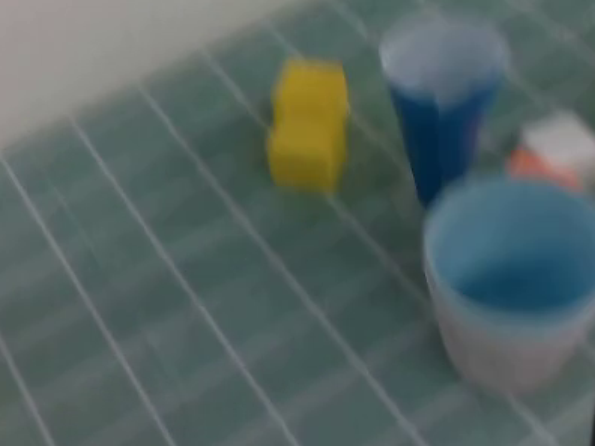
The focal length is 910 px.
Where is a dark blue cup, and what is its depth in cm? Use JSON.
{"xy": [443, 63], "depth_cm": 43.3}
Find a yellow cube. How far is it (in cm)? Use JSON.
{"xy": [307, 147], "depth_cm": 52.0}
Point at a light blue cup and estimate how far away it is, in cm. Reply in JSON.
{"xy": [520, 251], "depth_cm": 43.1}
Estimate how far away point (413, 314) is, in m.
0.48
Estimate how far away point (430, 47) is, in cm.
43.9
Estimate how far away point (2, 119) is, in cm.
57.1
